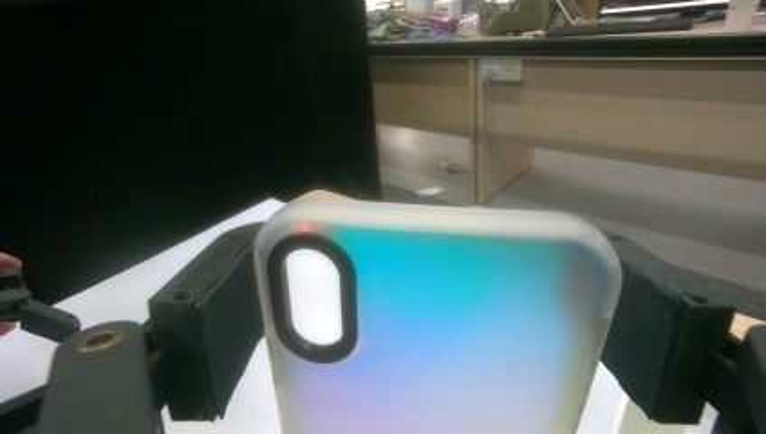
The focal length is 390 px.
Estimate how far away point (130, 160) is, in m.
0.92
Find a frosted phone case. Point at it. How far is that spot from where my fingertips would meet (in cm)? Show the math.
Where the fingertips would meet: pixel (414, 240), depth ≈ 11.2 cm
Frosted phone case: pixel (477, 295), depth ≈ 7.1 cm
Ahead = object depth − fingertip depth = 7.1 − 11.2 = -4.1 cm
Right of the fingertips ≈ 0.8 cm
Down from the fingertips ≈ 0.8 cm
Straight-line distance = √(ahead² + right² + down²) = √((-4.1)² + 0.8² + 0.8²) = 4.3 cm
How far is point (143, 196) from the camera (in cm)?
95.9
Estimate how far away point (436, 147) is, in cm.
261.7
